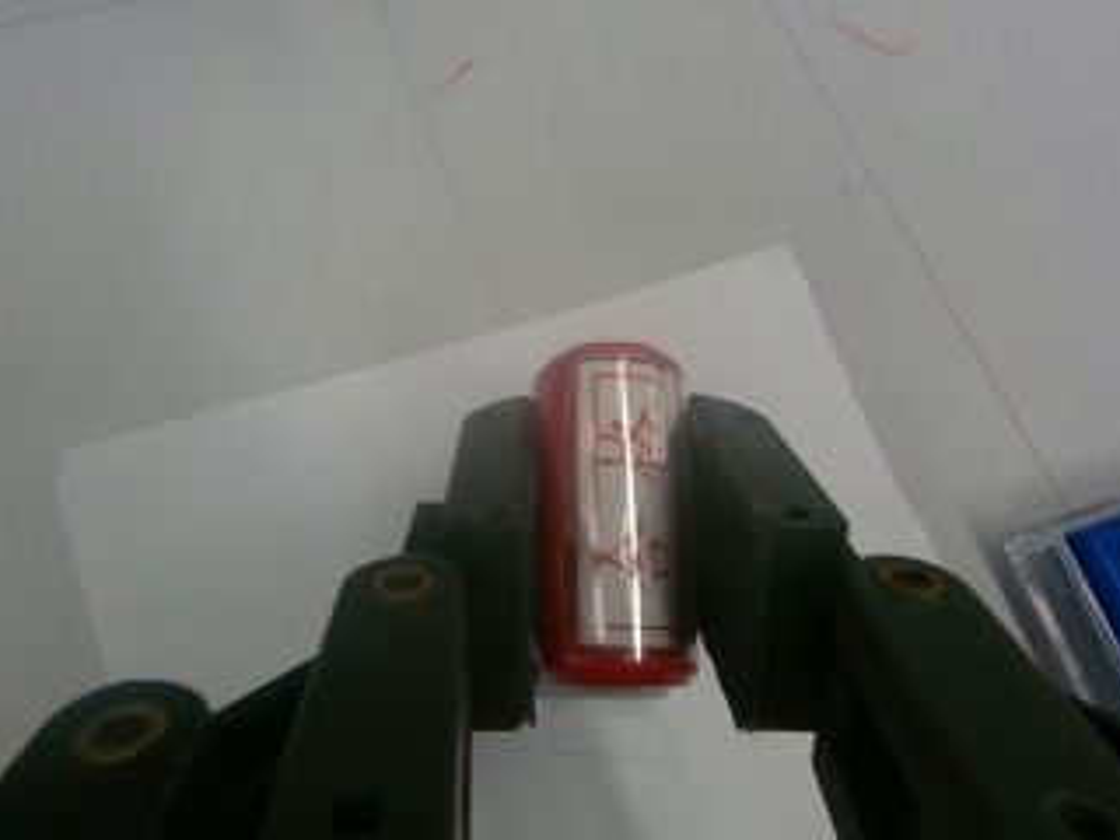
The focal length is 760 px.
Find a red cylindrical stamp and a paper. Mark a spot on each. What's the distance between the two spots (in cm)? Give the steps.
Red cylindrical stamp: at (617, 635), depth ~ 8.6 cm
Paper: at (229, 505), depth ~ 13.3 cm
Gap in the image plane ~ 6.4 cm
Depth gap = 13.3 - 8.6 = 4.7 cm
Distance = sqrt(gap in the image plane**2 + depth gap**2) = sqrt(6.4**2 + 4.7**2) = 7.9 cm
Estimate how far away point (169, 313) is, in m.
0.14
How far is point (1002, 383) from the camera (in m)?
0.16
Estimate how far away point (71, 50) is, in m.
0.16
